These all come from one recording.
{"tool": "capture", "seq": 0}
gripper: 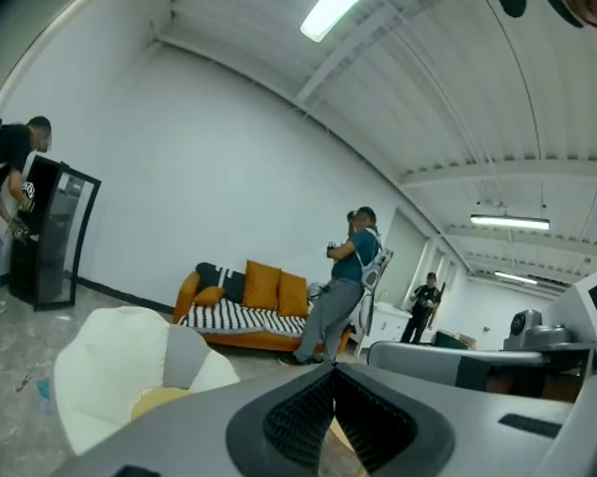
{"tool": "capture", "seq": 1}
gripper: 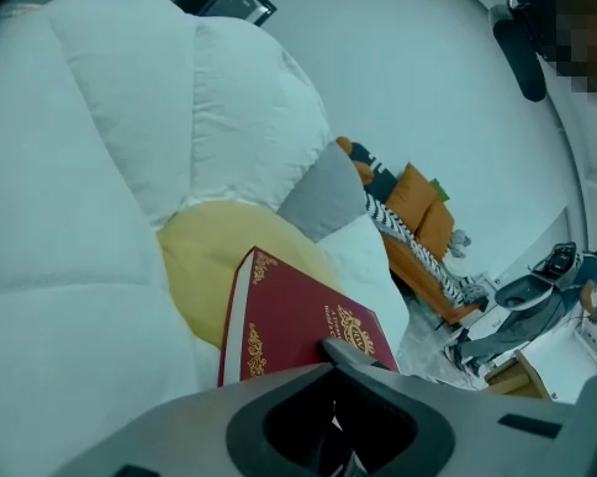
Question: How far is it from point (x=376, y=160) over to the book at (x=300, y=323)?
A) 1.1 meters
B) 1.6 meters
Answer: B) 1.6 meters

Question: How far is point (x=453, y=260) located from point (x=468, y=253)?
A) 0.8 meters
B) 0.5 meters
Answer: B) 0.5 meters

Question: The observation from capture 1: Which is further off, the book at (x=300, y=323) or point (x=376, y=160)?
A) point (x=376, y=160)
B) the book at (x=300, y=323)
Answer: A) point (x=376, y=160)

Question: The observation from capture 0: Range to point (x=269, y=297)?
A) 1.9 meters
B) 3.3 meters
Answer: A) 1.9 meters

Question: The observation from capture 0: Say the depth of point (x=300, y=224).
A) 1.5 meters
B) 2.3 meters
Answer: B) 2.3 meters

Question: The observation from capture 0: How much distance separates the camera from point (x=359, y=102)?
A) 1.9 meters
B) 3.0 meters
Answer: A) 1.9 meters

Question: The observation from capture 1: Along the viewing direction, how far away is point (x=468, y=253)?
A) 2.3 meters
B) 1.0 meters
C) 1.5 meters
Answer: C) 1.5 meters

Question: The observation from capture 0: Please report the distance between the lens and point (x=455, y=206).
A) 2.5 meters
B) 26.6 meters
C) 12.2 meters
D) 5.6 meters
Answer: A) 2.5 meters

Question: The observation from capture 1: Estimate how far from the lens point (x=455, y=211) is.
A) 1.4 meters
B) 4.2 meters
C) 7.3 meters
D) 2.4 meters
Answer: A) 1.4 meters

